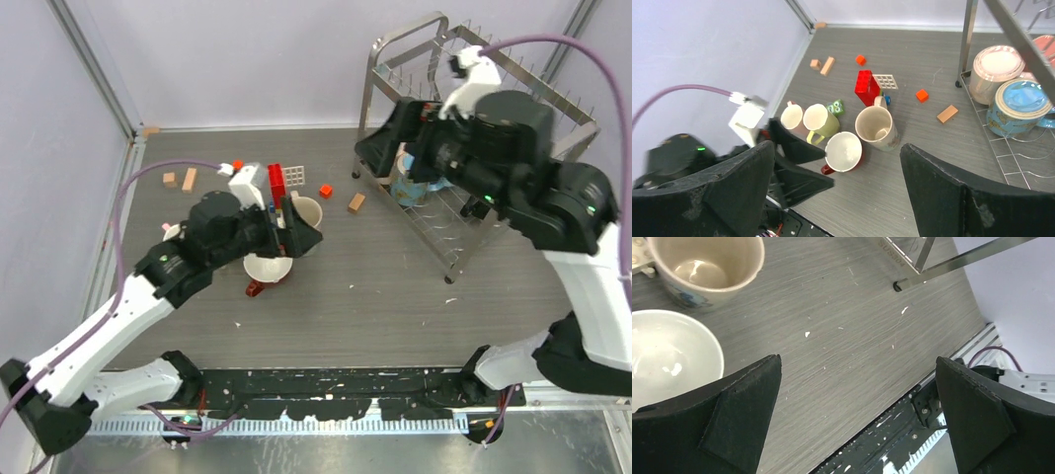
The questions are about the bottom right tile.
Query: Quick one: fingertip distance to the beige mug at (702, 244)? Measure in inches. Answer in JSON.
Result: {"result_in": 10.6}
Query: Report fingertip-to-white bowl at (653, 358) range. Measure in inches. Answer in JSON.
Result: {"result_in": 10.9}
